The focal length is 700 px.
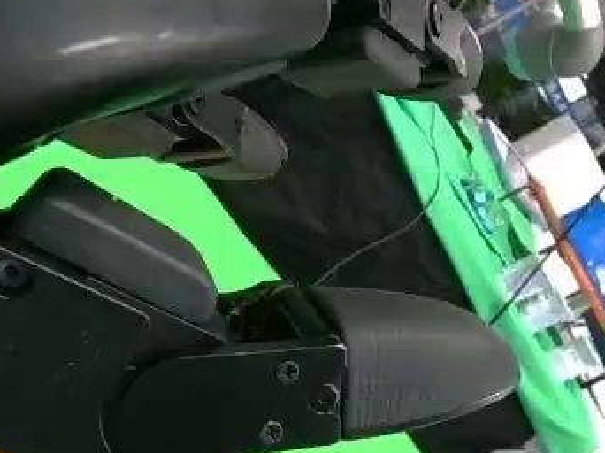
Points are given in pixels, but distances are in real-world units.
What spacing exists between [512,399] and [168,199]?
657mm

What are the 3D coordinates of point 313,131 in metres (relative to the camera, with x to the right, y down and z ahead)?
(0.014, -0.111, 0.821)

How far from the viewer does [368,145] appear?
818mm

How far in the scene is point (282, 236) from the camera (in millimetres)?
875

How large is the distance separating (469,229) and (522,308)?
13.7cm

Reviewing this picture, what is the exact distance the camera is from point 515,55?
152.5cm

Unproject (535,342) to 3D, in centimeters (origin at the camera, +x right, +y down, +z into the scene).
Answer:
(31.0, 15.5, 91.2)

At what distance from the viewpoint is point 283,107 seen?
0.81m

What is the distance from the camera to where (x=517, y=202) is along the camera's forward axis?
152.6cm

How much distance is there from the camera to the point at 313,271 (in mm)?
888

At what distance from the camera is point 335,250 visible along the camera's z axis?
87.4 centimetres

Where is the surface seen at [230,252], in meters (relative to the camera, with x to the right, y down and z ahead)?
(-0.048, 0.018, 0.477)

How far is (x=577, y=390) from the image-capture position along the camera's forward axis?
3.142 feet

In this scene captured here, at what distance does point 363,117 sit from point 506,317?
323 mm

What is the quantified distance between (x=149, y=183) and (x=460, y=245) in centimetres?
51.8

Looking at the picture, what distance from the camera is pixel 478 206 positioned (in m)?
0.99
